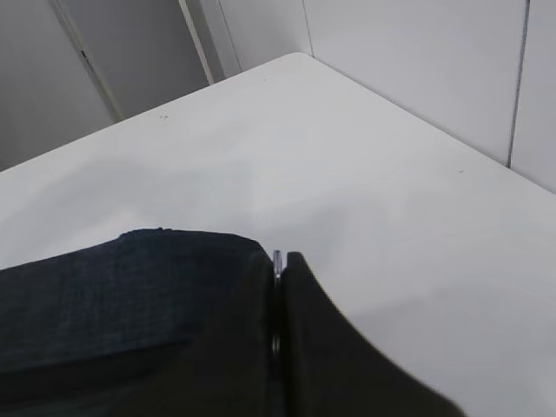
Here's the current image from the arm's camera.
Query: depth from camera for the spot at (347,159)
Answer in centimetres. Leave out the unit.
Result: 52.8
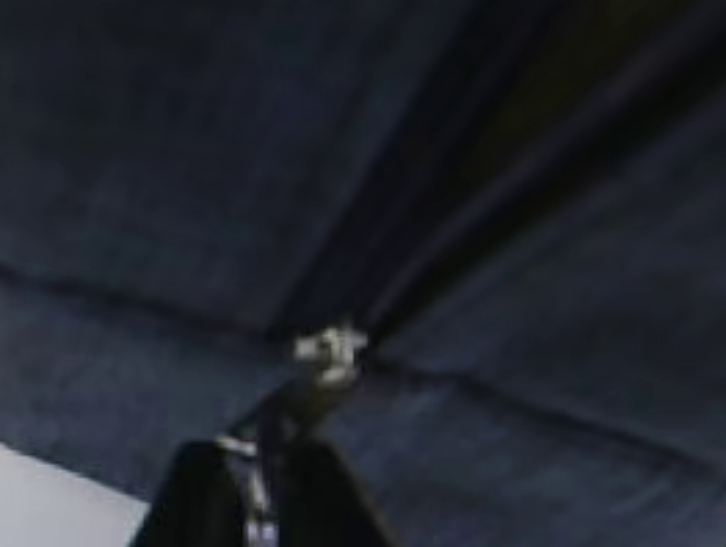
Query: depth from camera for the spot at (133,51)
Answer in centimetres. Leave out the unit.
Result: 9.7
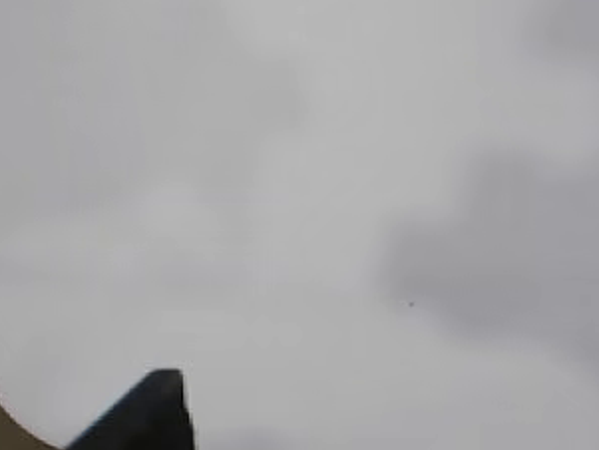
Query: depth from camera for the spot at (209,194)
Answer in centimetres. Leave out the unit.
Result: 35.3
